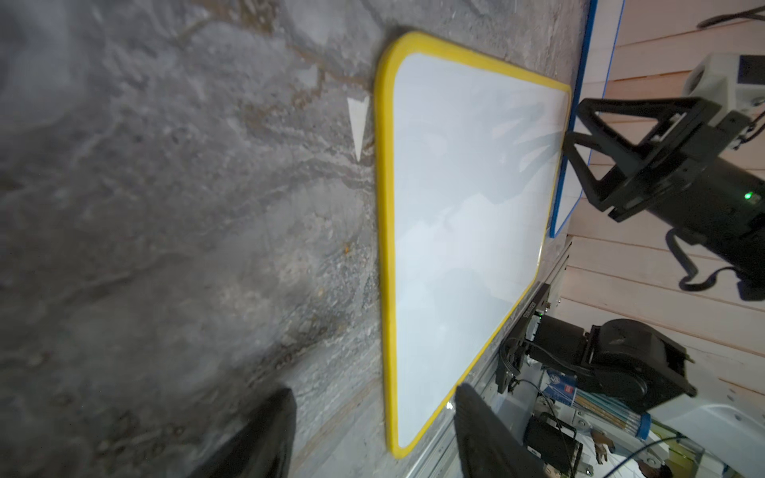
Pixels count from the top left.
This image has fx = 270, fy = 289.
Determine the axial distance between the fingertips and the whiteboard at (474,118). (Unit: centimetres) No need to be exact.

10 centimetres.

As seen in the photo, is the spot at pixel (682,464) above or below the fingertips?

Below.

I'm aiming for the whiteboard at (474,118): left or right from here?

Right.

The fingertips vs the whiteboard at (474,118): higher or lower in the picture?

Lower.

